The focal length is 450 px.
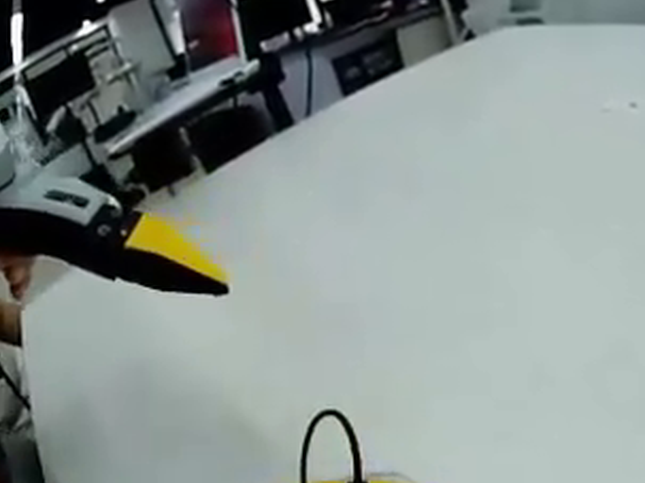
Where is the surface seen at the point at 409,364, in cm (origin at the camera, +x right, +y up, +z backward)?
(4.1, -5.9, -20.8)

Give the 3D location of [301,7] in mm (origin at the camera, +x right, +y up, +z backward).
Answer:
(-128, 1198, -2093)

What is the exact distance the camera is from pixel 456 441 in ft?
0.537

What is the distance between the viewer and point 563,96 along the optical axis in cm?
41.1

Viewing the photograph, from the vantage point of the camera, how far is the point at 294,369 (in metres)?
0.234

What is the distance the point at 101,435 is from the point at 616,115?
1.573 ft

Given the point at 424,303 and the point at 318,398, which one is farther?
the point at 424,303

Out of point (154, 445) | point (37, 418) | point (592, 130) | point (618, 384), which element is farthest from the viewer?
point (592, 130)

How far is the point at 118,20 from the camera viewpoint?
336.6cm

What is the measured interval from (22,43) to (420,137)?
13.273 ft

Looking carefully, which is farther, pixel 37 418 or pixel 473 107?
pixel 473 107

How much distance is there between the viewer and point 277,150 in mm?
572

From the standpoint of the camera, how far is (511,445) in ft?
0.499

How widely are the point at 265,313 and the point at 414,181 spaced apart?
0.543 feet

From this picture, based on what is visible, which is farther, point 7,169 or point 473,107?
point 473,107

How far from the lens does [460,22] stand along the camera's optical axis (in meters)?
1.927

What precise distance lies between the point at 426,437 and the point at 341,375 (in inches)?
2.35

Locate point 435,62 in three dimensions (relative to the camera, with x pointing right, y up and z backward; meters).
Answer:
(0.184, 0.301, -0.697)

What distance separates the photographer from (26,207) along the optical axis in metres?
0.175

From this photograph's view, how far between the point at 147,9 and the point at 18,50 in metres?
1.225

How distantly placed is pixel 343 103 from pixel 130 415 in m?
0.544

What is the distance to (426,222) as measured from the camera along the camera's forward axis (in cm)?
30.6

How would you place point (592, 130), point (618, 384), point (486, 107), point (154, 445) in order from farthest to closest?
point (486, 107)
point (592, 130)
point (154, 445)
point (618, 384)
